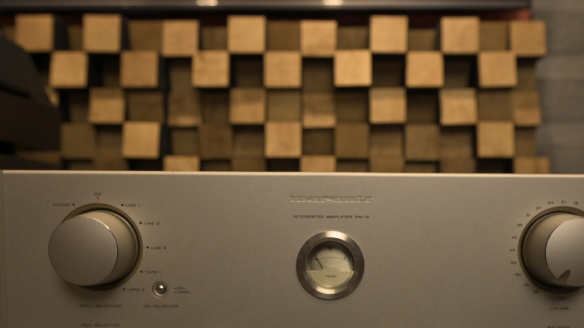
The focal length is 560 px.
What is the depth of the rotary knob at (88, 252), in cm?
33.6
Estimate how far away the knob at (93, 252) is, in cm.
33.6
